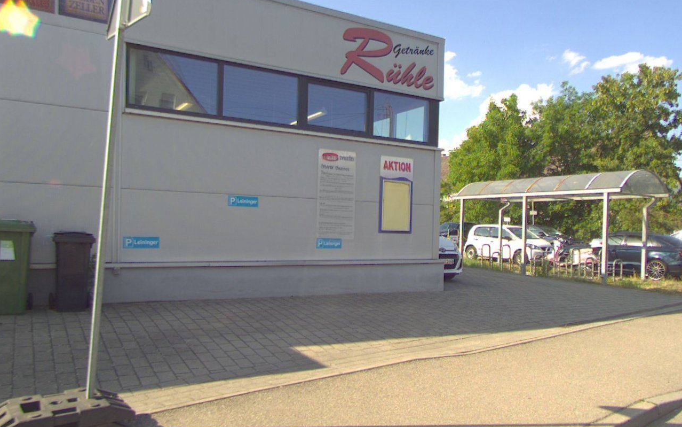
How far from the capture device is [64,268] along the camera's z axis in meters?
6.27

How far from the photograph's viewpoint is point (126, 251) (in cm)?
728

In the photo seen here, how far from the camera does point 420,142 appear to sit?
32.8 feet

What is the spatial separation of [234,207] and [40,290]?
9.48 ft

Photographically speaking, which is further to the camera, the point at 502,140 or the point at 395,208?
the point at 502,140

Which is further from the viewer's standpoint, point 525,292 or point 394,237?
point 525,292

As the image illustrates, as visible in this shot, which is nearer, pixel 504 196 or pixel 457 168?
pixel 504 196

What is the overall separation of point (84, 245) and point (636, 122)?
3688 centimetres

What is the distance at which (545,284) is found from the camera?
12564 millimetres

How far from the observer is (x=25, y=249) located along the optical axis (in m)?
5.93

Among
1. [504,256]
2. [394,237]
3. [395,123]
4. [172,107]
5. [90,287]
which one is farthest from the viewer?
[504,256]

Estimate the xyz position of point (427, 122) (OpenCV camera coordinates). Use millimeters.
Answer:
(1677, -1705, 10530)

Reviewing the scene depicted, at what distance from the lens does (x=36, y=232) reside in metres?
6.71

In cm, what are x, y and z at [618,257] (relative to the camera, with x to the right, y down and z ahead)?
(875, 135, 1713)

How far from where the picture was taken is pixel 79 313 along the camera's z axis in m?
6.08

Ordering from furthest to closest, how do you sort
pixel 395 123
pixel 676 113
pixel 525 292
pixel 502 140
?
pixel 502 140 > pixel 676 113 > pixel 395 123 > pixel 525 292

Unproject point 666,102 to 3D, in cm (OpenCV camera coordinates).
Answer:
(2062, -677, 3496)

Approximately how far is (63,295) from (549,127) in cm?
3603

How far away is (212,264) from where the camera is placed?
7862 mm

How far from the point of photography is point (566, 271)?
1511 cm

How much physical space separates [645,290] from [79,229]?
39.7ft

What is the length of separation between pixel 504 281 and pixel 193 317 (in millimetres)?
8116

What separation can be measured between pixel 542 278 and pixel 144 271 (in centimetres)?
1038
